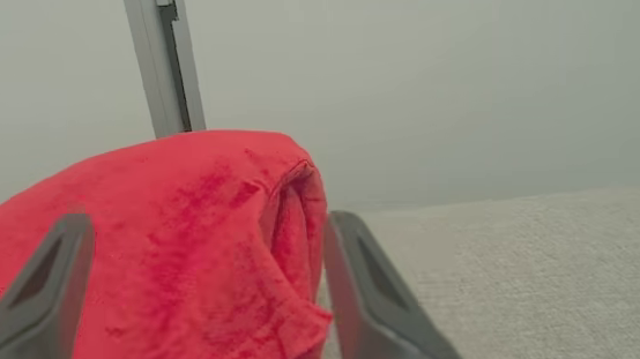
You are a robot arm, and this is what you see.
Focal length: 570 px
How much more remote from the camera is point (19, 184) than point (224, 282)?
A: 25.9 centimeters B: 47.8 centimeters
B
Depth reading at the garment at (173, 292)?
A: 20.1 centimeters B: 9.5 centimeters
A
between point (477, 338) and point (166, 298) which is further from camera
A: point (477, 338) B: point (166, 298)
A
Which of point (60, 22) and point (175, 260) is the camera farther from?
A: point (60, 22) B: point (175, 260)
A
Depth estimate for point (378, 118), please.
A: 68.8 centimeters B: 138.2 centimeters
A
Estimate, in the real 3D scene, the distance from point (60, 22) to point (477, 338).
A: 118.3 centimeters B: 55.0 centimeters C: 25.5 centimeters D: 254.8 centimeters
B
